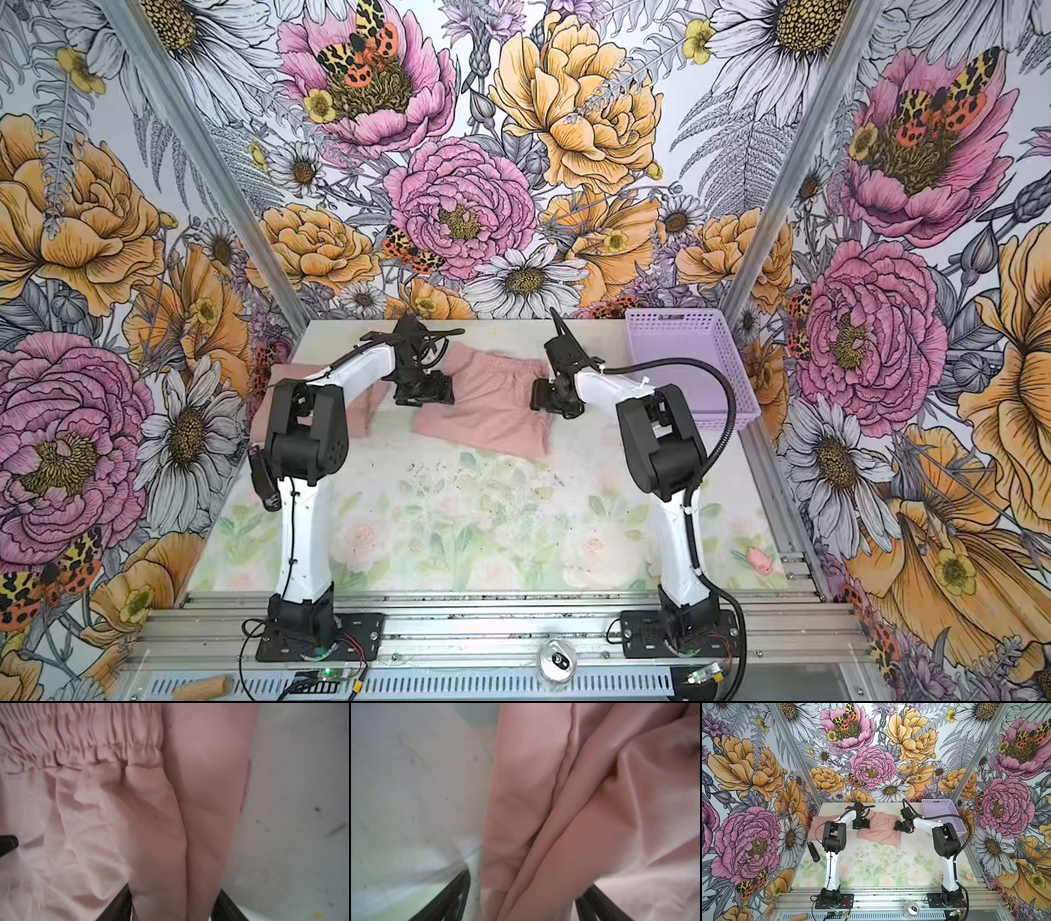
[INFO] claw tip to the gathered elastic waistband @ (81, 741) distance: 11.4 cm
